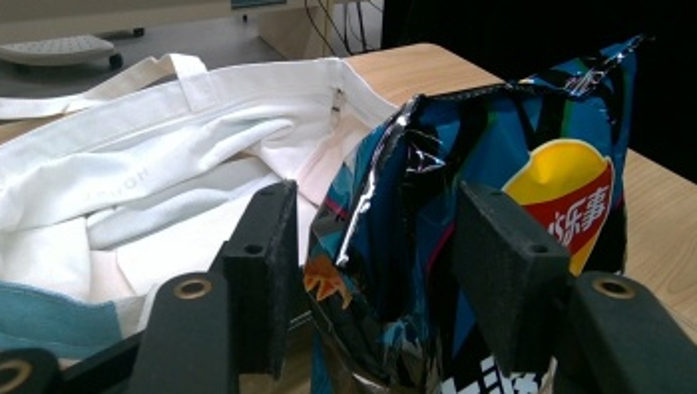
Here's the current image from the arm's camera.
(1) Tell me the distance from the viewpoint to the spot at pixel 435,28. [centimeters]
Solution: It's roughly 147 centimeters from the lens.
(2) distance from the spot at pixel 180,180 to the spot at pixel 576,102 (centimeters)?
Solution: I'd say 29 centimeters.
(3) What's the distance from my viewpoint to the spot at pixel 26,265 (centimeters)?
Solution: Roughly 26 centimeters from the viewpoint.
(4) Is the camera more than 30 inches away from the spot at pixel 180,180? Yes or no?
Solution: No
